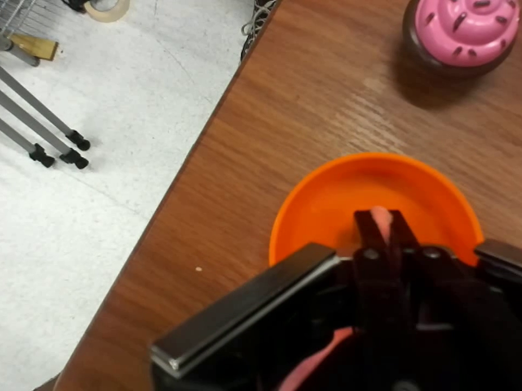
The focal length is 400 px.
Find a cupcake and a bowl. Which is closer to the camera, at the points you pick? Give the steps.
Cupcake: pixel (467, 32), depth ≈ 16.3 cm
Bowl: pixel (317, 187), depth ≈ 19.2 cm
Compare the depths: 16.3 < 19.2
Closer to the camera: cupcake
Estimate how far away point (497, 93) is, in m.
0.204
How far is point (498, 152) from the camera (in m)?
0.200
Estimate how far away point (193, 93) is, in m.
1.016
